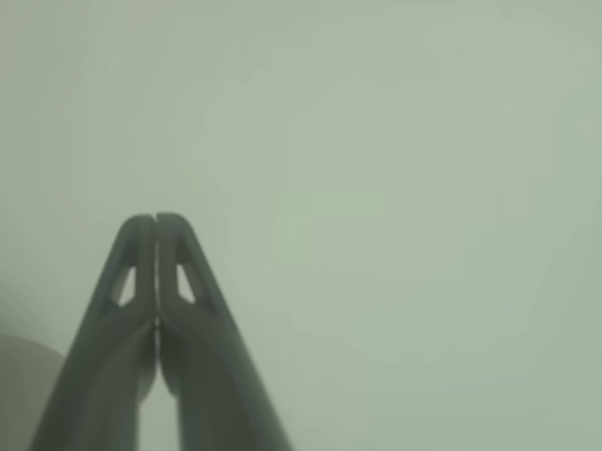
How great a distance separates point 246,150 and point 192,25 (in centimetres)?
18.4

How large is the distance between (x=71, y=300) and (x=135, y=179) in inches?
10.22

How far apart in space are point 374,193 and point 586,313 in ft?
1.362

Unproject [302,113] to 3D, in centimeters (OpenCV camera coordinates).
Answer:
(0.2, -14.7, 74.0)

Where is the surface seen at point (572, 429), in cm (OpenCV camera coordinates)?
(47.8, 36.5, 114.2)

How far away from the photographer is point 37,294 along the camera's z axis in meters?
0.853

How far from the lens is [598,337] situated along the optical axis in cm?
102.1

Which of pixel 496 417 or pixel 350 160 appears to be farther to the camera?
pixel 496 417

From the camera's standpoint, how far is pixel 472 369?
1.037 m

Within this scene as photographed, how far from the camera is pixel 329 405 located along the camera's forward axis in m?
1.061

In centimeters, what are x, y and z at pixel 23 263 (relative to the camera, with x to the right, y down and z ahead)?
(-43.0, 6.2, 81.5)

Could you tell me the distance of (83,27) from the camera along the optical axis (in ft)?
2.068

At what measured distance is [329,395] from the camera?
3.435ft

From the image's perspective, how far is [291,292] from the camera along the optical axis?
0.909 m

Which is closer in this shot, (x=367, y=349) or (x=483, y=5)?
(x=483, y=5)

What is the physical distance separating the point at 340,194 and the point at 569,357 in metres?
0.507

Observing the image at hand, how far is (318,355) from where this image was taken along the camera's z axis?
990mm

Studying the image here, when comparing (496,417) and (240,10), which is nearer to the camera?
(240,10)

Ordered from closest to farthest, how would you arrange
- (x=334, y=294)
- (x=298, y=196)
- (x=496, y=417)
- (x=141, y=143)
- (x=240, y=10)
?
(x=240, y=10) < (x=141, y=143) < (x=298, y=196) < (x=334, y=294) < (x=496, y=417)

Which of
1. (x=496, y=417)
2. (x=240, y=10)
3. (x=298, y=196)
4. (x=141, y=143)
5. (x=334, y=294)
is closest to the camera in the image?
(x=240, y=10)

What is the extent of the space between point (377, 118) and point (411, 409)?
575 millimetres

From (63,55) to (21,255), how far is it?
337 millimetres

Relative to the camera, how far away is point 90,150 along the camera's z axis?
72.3cm
